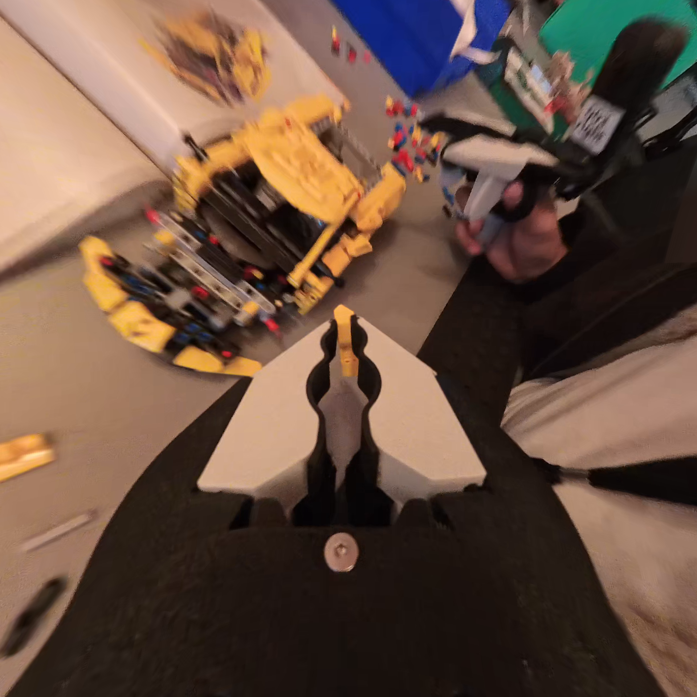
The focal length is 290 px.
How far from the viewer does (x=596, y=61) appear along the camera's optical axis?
2.948 feet

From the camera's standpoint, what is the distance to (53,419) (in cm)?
14.7

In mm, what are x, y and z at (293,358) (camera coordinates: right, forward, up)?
(-19, 103, -3)

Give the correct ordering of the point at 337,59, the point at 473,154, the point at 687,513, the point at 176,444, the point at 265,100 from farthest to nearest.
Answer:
the point at 337,59
the point at 265,100
the point at 473,154
the point at 687,513
the point at 176,444

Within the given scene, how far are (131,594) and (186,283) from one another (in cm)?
17.2

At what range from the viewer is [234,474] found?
66 mm

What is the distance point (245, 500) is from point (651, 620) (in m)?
0.20

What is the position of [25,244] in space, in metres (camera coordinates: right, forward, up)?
(-0.172, 0.155, 0.055)

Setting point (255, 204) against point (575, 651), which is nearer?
point (575, 651)

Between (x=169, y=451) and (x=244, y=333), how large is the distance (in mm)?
144

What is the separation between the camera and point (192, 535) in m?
0.06

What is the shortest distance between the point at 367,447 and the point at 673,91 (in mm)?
7140

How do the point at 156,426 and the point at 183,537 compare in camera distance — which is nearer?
the point at 183,537

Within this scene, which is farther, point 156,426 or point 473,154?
point 473,154

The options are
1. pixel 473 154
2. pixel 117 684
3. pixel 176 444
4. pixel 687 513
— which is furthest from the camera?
pixel 473 154

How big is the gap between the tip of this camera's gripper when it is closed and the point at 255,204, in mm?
109

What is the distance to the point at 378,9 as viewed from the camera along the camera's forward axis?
372 mm

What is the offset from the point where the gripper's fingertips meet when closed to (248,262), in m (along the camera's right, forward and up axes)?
(-0.061, 0.027, 0.039)

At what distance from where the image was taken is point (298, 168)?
186 mm

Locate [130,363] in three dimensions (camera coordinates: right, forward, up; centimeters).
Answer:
(-12.6, 17.0, -0.9)

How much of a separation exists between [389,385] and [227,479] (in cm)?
5.1

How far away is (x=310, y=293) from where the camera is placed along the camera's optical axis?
209 mm

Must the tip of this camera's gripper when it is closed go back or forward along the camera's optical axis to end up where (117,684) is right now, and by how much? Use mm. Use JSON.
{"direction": "back", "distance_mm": 116}

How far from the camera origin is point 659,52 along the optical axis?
0.20m

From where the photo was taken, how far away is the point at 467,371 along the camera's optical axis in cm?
27.5

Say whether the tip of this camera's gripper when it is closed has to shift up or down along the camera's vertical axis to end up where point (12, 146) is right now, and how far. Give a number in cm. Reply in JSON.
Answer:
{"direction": "up", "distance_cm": 9.5}

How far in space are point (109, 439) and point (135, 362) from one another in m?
0.04
